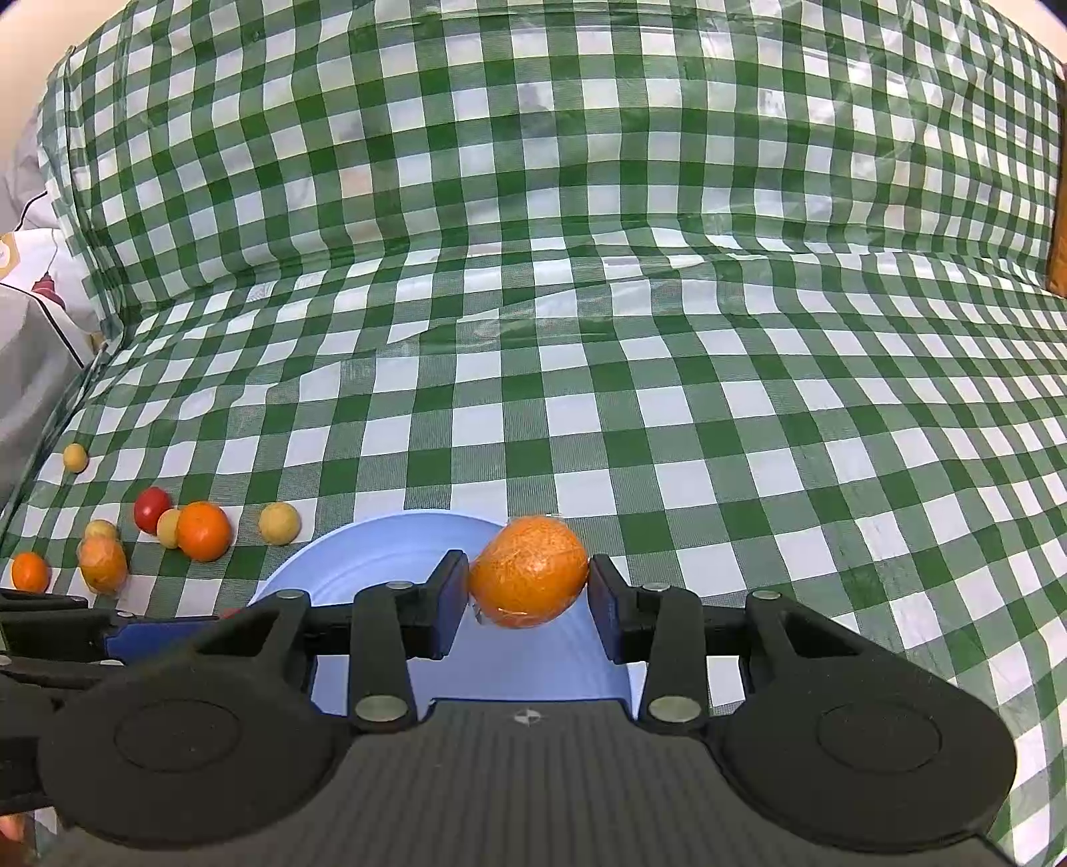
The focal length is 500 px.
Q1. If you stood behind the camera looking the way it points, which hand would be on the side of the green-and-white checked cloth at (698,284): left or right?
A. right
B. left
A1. A

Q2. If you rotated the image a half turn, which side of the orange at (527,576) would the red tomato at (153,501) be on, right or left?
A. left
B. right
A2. B

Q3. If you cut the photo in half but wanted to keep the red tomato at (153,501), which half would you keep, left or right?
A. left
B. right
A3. A

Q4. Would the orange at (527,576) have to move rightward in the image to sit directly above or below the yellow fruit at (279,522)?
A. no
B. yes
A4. A

